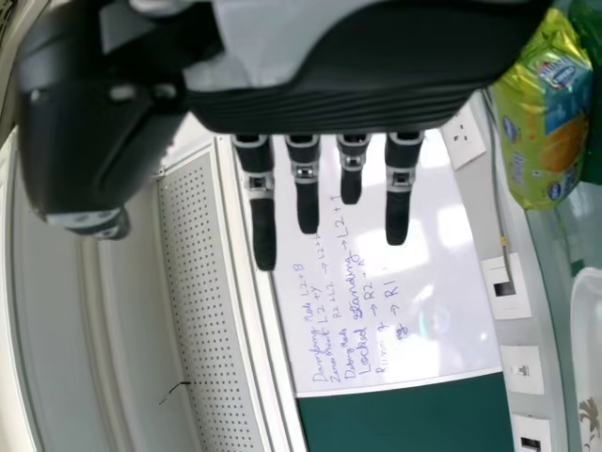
Q1. Which of the two, point <156, 396> or point <55, 246>, is further from the camera? Tell me briefly.
A1. Point <156, 396> sits farther back.

Q2. How far away does point <419, 274> sit from the point where this was shot? Tell me briefly.
A2. I'd estimate 63.4 centimeters.

Q3. please estimate depth for point <182, 172>
Tell me briefly.
A3. 87.5 centimeters.

